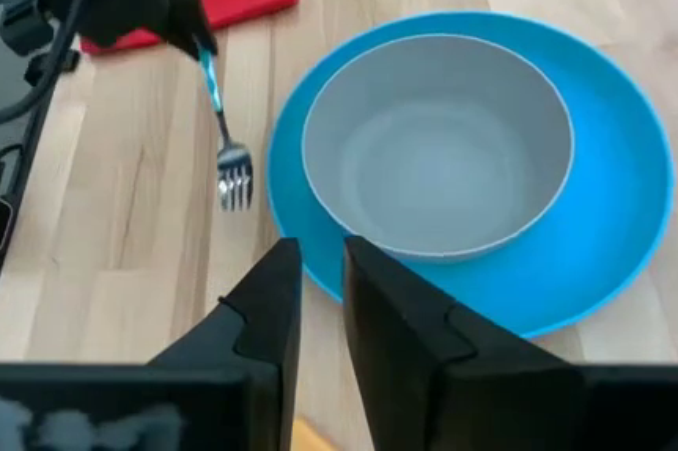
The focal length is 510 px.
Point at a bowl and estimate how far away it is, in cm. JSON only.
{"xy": [441, 137], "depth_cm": 36.8}
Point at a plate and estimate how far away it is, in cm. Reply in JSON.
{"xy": [545, 280], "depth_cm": 30.0}
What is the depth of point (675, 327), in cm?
28.4
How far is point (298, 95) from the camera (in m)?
0.392
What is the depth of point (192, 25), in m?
0.327
